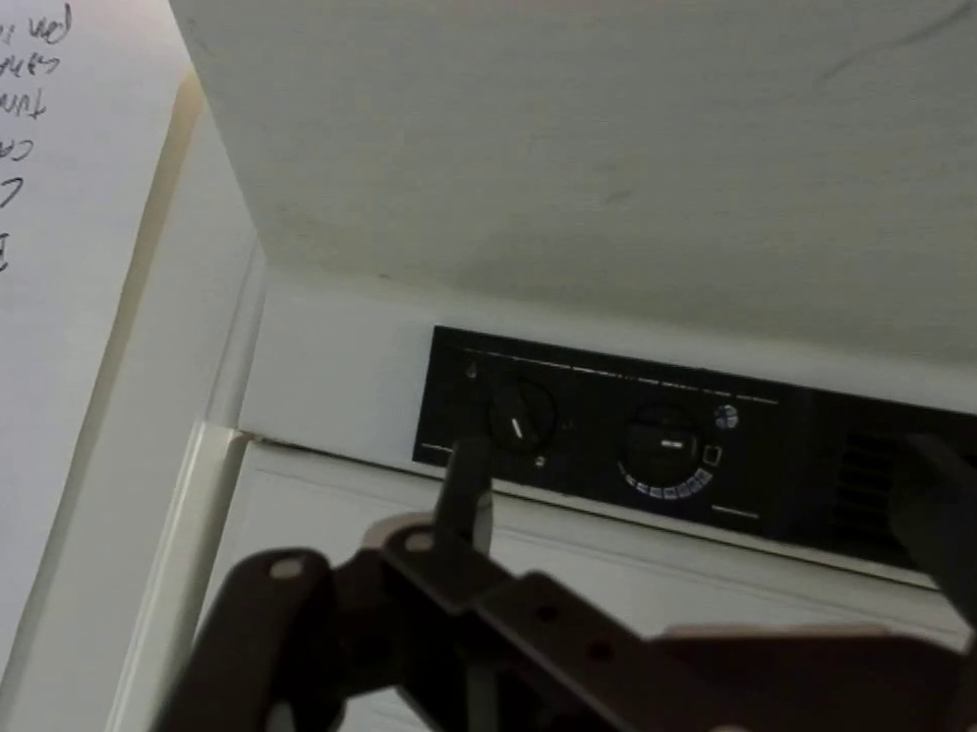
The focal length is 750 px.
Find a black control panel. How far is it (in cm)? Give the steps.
Pixel: (592, 407)
Opposite edges: (797, 546), (823, 391)
Size in pixels = √((823 − 797)² + (546 − 391)²) = 157 px
Actual size ≈ 5.0 cm
Depth = focal length × actual size / size in pixels = 750 × 5.0 / 157 = 23.9 cm
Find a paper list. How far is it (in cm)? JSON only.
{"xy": [11, 304], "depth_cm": 33.9}
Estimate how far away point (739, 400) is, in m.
0.241
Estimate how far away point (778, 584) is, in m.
0.241
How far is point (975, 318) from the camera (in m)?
0.204
